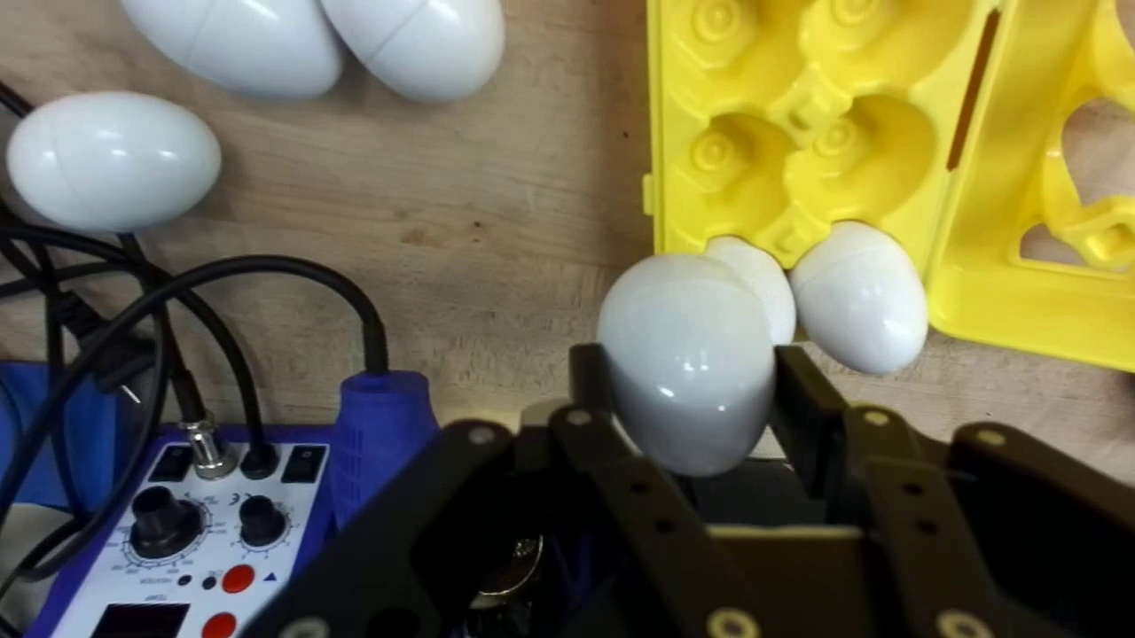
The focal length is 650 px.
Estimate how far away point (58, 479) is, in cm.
28.8
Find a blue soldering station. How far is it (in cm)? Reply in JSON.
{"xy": [178, 540], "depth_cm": 26.9}
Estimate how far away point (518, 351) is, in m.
0.30
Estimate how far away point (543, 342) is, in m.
0.30
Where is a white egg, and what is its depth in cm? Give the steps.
Position in the image: (688, 382)
Edge pixels: (662, 255), (719, 473)
Apparent span = sqrt((719 - 662)**2 + (473 - 255)**2) = 225 px
Real span ~ 5.4 cm
Depth = focal length * real span / apparent span = 650 * 5.4 / 225 = 15.6 cm
